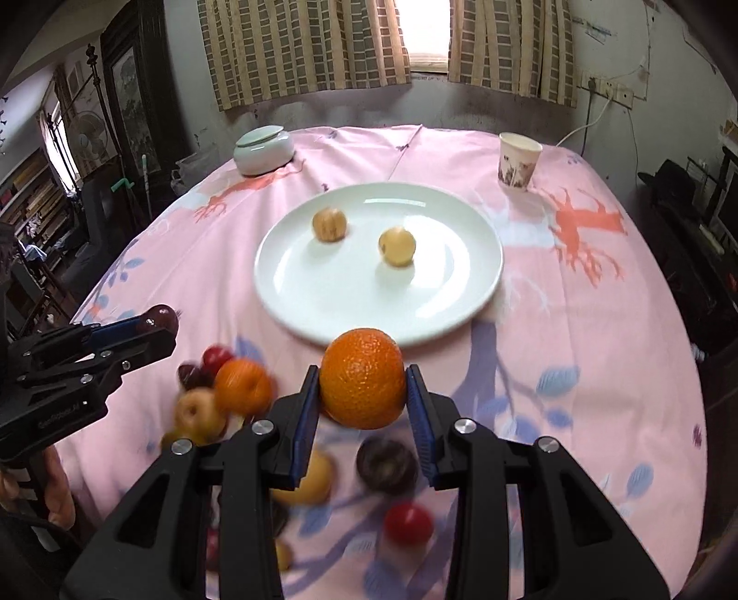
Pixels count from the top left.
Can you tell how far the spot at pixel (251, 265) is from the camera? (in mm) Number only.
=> 330
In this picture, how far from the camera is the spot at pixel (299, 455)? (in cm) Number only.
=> 7.1
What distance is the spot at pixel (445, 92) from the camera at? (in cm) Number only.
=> 84.4
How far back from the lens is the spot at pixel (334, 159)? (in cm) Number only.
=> 52.3
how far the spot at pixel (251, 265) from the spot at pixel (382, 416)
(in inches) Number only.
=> 11.1
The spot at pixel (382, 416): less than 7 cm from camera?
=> No
